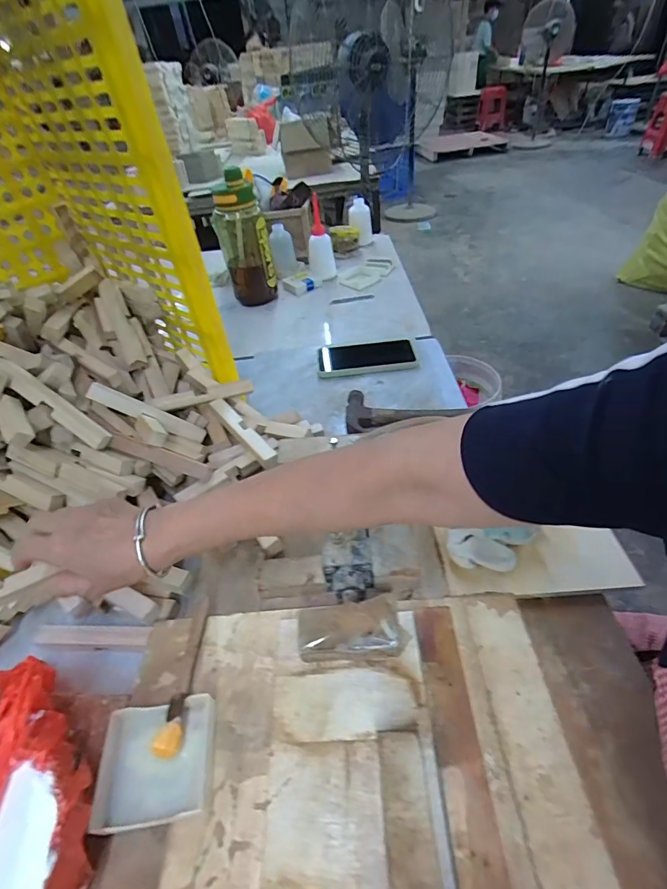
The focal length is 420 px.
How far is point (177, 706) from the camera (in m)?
0.336
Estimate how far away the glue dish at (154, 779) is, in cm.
30.4
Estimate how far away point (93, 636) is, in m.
0.409
